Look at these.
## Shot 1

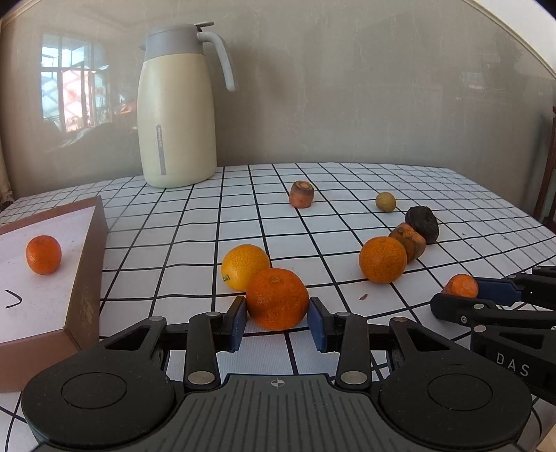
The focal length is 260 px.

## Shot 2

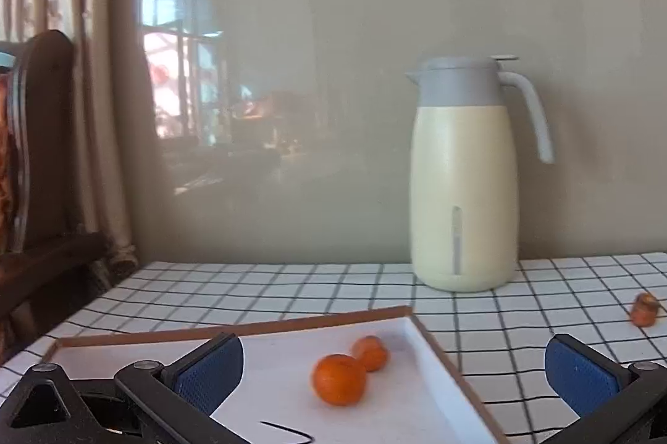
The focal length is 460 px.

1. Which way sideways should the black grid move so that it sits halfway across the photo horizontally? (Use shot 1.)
Right.
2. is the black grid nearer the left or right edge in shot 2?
Right.
